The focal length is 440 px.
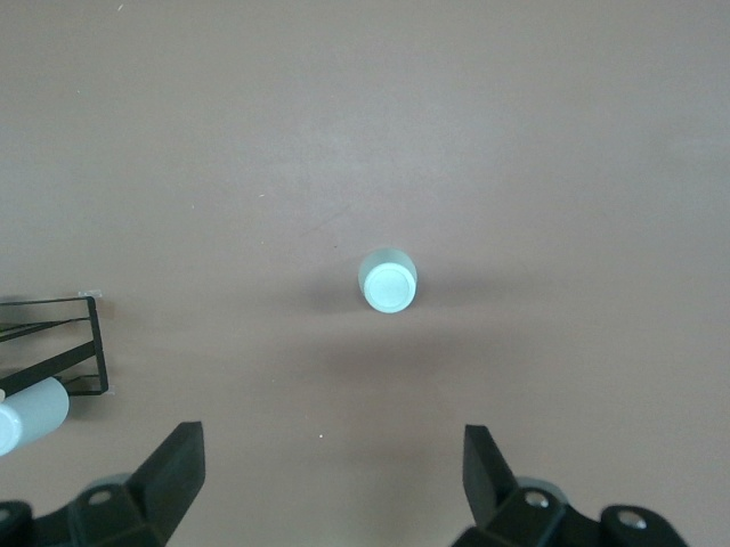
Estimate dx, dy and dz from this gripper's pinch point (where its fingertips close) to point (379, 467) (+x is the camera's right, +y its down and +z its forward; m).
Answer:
(0.026, 0.203, 0.435)

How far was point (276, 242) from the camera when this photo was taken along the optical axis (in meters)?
0.557

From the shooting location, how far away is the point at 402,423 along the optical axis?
58.9 centimetres

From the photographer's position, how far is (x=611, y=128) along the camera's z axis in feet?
1.737

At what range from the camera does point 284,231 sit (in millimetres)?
555

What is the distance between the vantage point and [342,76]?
1.728 feet

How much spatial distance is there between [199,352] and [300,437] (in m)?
0.176

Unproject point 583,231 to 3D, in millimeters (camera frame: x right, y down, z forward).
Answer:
(269, -54, 548)

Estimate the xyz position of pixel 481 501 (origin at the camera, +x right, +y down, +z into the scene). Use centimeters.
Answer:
(3.3, 6.6, 12.7)

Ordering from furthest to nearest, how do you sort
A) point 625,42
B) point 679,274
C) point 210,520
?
point 210,520 → point 679,274 → point 625,42

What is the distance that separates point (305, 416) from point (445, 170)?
368mm

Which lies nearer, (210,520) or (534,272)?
(534,272)

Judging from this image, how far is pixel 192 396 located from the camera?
1.932 ft

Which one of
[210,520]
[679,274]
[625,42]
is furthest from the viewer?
[210,520]

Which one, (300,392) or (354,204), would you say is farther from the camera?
(300,392)

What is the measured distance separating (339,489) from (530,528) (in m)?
0.567

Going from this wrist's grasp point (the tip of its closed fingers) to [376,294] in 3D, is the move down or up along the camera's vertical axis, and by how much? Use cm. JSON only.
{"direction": "up", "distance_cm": 3.9}

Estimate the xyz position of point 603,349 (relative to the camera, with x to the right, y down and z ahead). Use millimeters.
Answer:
(306, 96, 569)

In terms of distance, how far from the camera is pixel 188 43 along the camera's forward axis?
1.719ft

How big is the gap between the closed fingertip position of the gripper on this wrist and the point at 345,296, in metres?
0.404

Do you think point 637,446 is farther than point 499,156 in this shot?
Yes

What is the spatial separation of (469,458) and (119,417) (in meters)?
0.600

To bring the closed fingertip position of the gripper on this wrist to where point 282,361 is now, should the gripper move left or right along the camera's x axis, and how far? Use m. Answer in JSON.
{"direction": "left", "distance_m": 0.102}

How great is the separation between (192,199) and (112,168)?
4.21 inches

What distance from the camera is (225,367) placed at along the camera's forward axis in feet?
1.911

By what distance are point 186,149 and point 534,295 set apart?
1.550ft

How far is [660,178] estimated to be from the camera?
53.7 cm
